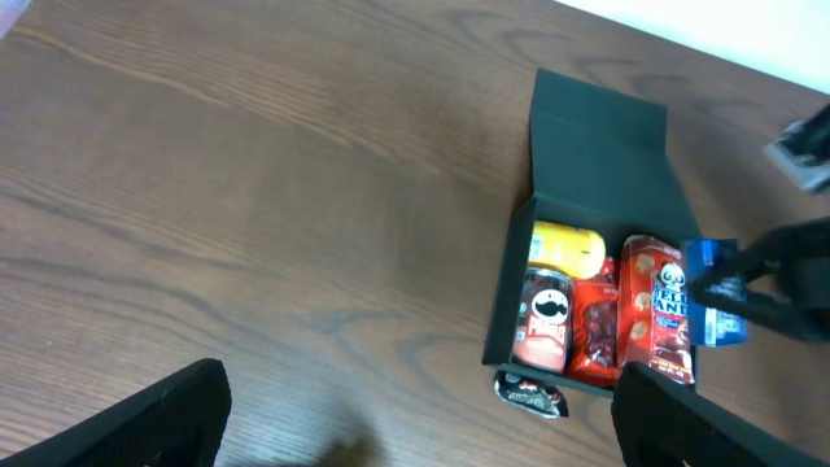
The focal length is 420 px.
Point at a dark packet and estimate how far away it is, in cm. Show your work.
Position in the image: (525, 393)
Endpoints: (495, 383), (566, 407)
Apparent size = √((566 − 495)² + (407 − 383)²) = 75 px
Actual size ≈ 8.0 cm
Distance from the camera = focal length × actual size / apparent size = 420 × 8.0 / 75 = 44.8 cm
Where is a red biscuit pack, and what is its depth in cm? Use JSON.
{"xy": [652, 326], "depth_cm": 41.6}
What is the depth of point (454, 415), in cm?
45.4
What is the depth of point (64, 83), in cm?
51.4
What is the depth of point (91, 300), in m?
0.445
